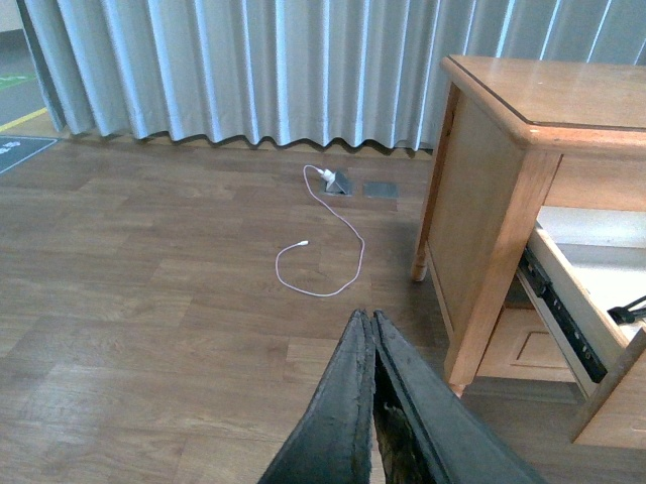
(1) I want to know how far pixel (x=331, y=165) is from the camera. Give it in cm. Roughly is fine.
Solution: 161 cm
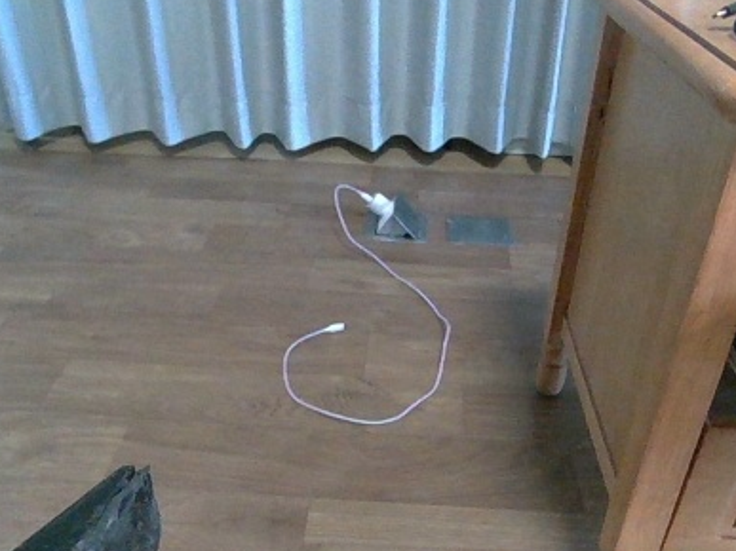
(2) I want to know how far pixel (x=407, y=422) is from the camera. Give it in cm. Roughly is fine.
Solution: 95 cm
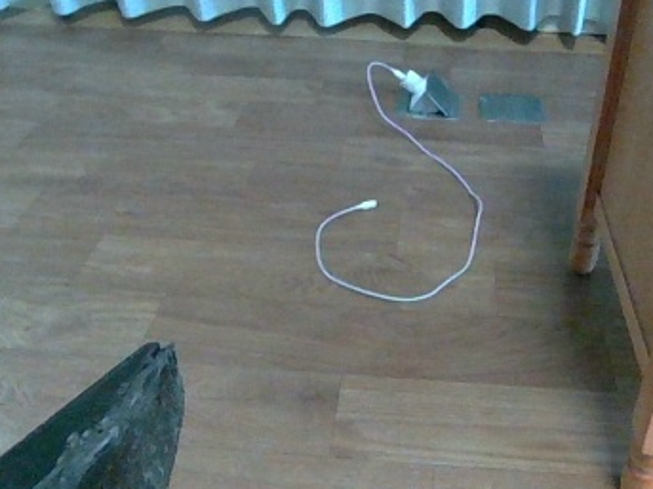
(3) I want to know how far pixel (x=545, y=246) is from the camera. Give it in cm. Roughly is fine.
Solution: 104 cm
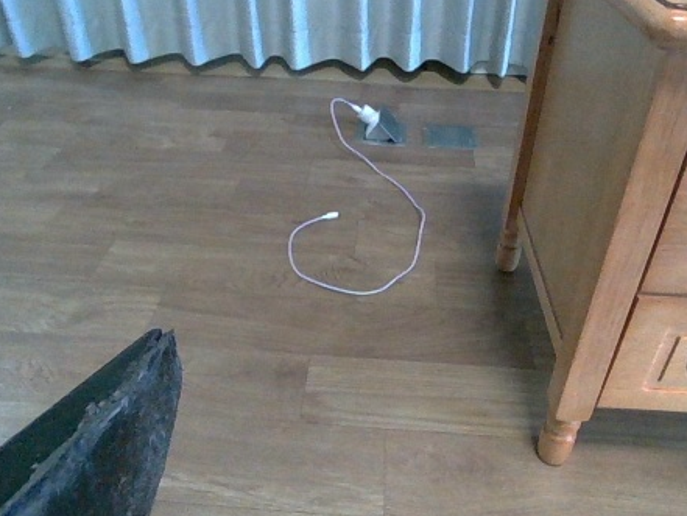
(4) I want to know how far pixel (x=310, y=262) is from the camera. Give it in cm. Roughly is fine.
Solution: 103 cm
